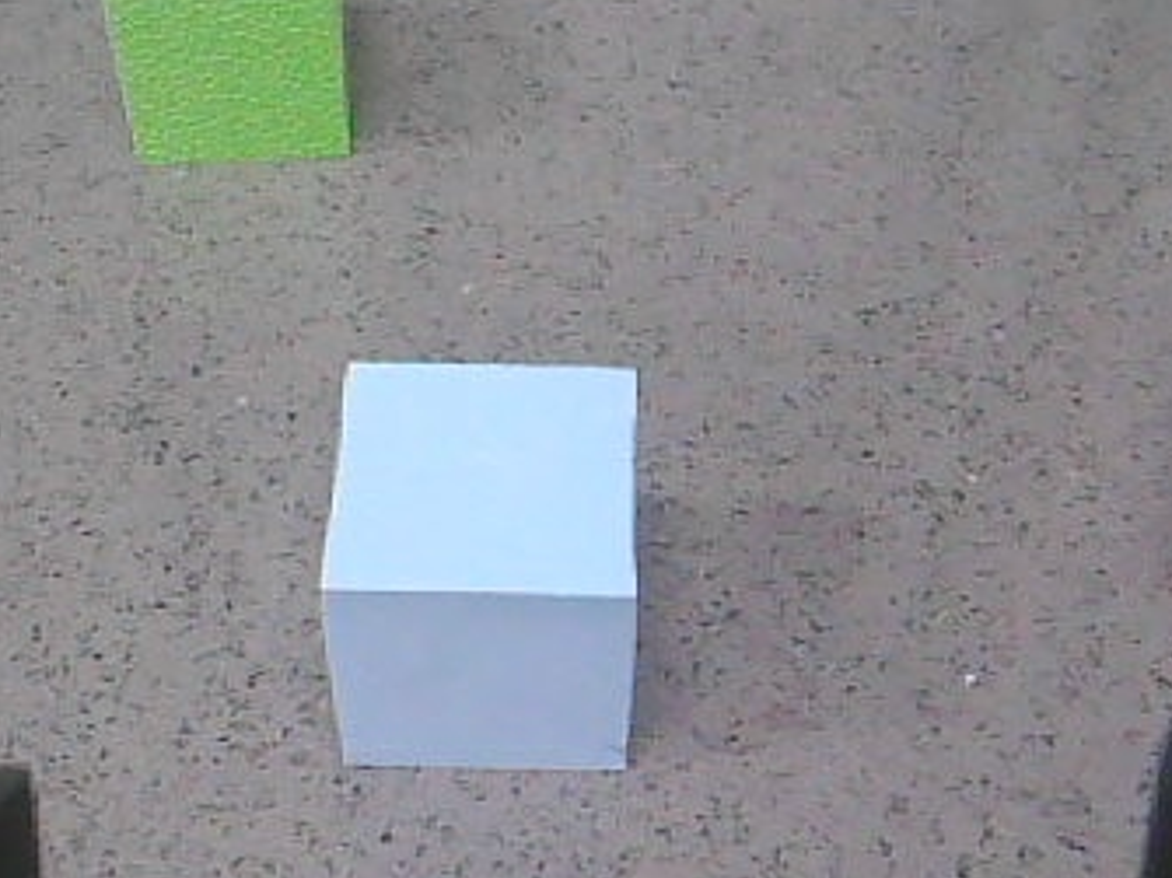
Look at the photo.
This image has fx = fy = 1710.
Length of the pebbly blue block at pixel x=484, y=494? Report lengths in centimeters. 8.3
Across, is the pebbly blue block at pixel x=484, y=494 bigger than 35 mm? Yep
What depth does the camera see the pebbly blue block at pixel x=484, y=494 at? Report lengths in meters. 0.332
